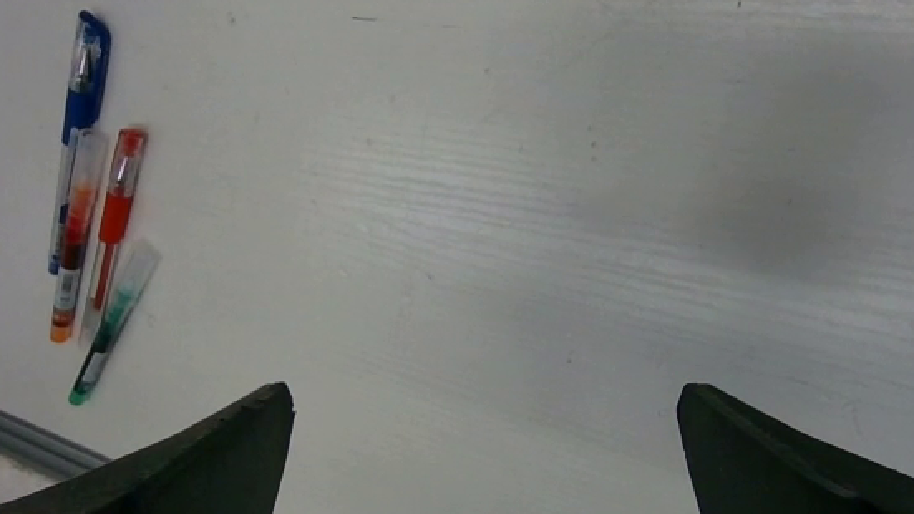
- Would you say the orange highlighter seen at column 87, row 141 is less than 0.2 metres from the gripper's fingertips?
- No.
- From the tips of the fingers, how far forward along the approach axis is the green pen seen at column 135, row 277?
- 0.151 metres.
- In order to align with the blue pen seen at column 93, row 37, should the arm translate left or right?
- Left.
- Would moving the gripper 0.1 metres in its pointing direction leave it still before the blue pen seen at column 93, row 37?
- Yes.
- What's the horizontal offset of the red pen seen at column 126, row 161 from the tool tip in this view?
- Left 0.166 metres.
- sideways move needed to align with the green pen seen at column 135, row 277?
- Left 0.180 metres.
- Tell me the along-axis distance from the gripper's tips to the red pen seen at column 126, row 161.
- 0.168 metres.
